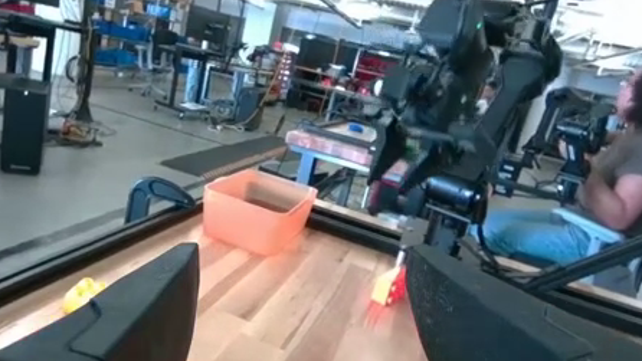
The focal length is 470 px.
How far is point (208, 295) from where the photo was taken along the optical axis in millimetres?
495

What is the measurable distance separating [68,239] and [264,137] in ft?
10.580

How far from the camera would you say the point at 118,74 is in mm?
5656

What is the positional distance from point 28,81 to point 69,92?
1534 mm

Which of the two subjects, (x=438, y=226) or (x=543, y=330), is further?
(x=438, y=226)

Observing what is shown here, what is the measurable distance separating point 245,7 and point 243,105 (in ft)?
3.442

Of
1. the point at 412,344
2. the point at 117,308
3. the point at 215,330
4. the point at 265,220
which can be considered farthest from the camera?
the point at 265,220

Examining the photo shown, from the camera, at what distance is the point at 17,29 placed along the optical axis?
11.097ft

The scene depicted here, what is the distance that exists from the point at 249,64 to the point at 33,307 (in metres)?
4.941

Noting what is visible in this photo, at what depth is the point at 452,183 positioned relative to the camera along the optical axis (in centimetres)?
71.0

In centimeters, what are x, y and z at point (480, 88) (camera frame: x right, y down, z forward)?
(19.0, -11.1, 59.1)

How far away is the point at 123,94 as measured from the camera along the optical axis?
564.0 cm

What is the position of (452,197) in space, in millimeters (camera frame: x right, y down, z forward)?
(191, 26, 713)

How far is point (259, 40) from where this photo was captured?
509.7 cm

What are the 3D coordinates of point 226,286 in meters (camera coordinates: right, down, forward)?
(-0.109, 0.122, 0.523)

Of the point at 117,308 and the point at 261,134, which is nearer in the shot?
the point at 117,308

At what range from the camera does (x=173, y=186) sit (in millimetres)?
681

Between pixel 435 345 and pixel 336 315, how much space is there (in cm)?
44.8

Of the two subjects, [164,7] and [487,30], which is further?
[164,7]

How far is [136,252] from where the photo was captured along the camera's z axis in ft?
1.769

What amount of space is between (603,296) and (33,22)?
404.7 centimetres

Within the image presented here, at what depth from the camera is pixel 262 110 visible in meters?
5.148

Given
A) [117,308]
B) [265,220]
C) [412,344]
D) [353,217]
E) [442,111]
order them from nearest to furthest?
1. [117,308]
2. [412,344]
3. [442,111]
4. [265,220]
5. [353,217]
